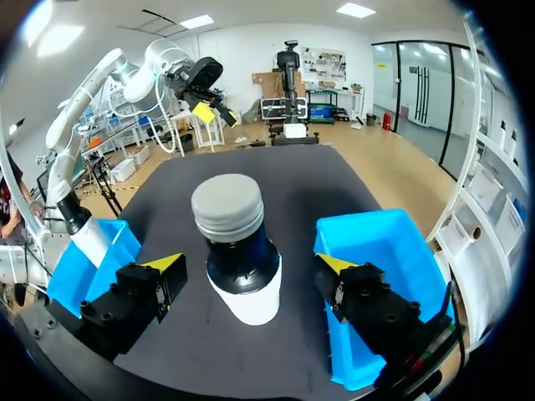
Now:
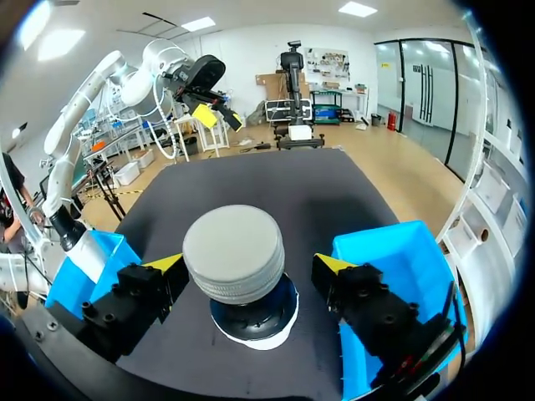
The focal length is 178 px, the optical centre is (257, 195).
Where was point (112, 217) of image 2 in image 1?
[109, 212]
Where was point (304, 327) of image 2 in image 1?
[292, 304]
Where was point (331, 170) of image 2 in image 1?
[321, 165]
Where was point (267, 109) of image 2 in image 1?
[262, 107]
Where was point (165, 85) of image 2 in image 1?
[167, 84]
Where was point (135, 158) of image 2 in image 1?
[131, 154]
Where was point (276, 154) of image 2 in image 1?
[271, 149]
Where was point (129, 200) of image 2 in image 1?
[126, 196]
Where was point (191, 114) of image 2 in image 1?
[191, 110]
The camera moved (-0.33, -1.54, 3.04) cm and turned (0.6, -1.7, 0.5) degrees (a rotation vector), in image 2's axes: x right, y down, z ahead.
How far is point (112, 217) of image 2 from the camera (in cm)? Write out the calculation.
Same point in image 1: (109, 212)
Lens distortion: too large to triangulate
Estimated depth ≈ 164.7 cm
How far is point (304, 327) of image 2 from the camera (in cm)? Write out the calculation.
Same point in image 1: (292, 304)
Lens distortion: too large to triangulate
Estimated depth ≈ 17.3 cm
